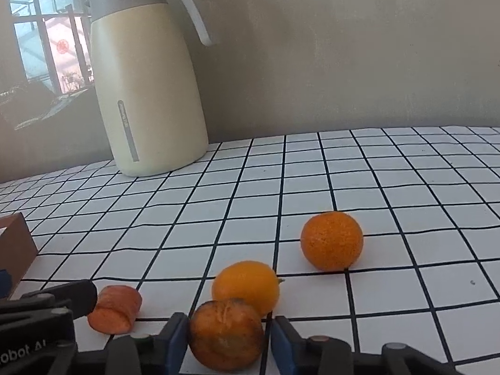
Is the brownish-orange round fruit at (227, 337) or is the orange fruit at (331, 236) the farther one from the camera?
the orange fruit
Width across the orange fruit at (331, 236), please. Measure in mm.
39 mm
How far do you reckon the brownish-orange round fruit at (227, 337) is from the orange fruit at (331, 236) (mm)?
98 mm
